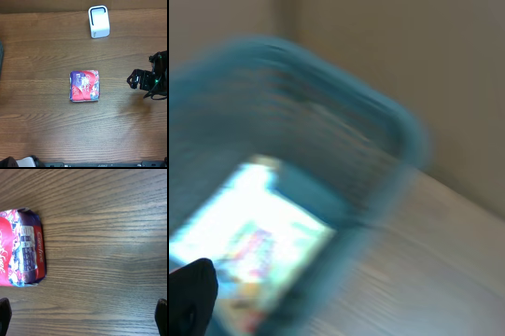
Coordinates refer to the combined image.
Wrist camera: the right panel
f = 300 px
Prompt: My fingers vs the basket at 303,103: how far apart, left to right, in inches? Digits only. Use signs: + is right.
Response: -3.9

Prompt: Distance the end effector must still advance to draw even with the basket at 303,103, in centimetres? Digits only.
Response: 38.0

